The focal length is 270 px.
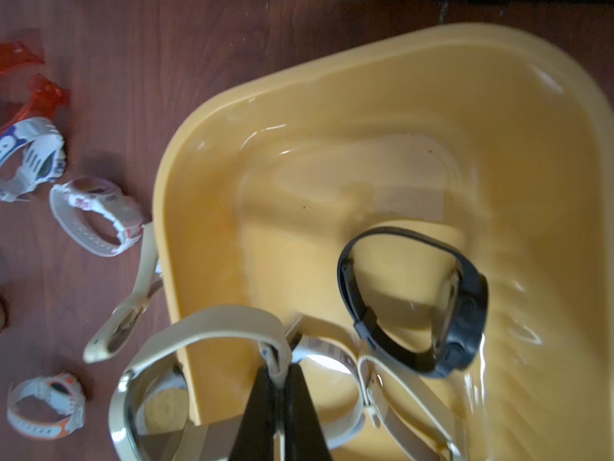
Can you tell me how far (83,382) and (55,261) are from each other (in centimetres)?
10.6

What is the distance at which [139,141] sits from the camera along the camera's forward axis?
182 mm

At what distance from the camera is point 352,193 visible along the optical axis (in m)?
0.162

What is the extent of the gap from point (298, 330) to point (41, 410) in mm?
280

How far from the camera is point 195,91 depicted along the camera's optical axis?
169 mm

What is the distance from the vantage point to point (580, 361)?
118mm

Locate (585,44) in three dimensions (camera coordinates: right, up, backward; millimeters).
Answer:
(128, 80, -136)

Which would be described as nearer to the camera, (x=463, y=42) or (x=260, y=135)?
(x=463, y=42)

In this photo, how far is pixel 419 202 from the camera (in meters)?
0.158

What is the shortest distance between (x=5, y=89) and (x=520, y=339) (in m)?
0.393

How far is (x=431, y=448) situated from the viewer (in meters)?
0.176

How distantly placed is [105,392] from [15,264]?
13.4cm

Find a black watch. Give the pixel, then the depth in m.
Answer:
[452,325], 0.125 m

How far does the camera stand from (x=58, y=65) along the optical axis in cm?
18.3

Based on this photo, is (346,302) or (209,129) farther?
(346,302)

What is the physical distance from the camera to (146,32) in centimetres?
16.9

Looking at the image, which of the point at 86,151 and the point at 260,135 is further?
the point at 86,151

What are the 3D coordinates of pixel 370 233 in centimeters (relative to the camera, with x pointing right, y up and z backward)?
(3.6, -0.1, -16.1)
